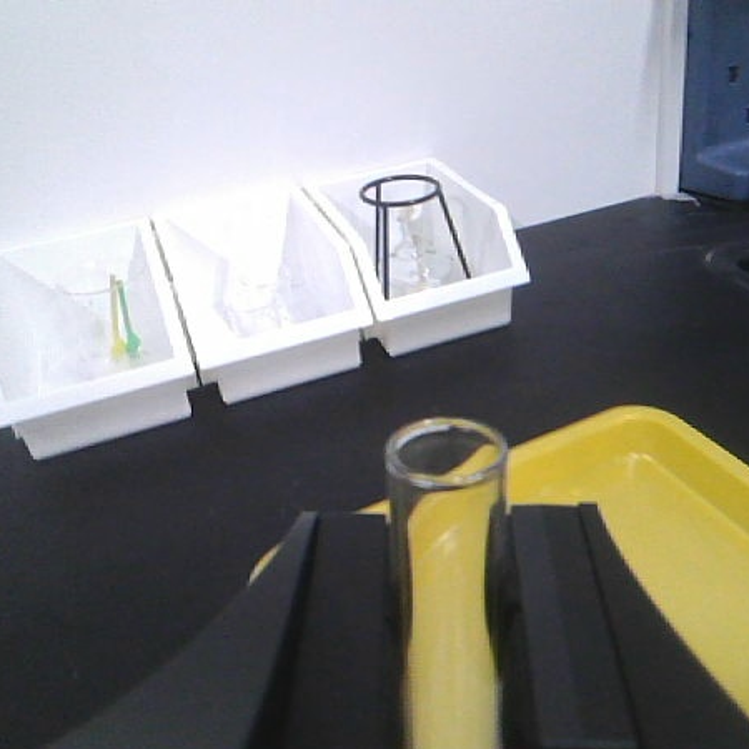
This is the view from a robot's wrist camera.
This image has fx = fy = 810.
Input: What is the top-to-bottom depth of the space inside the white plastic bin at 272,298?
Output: 10.3 cm
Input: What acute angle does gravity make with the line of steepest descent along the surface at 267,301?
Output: 76 deg
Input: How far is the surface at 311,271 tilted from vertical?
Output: 11 deg
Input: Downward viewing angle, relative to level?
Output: 32 deg
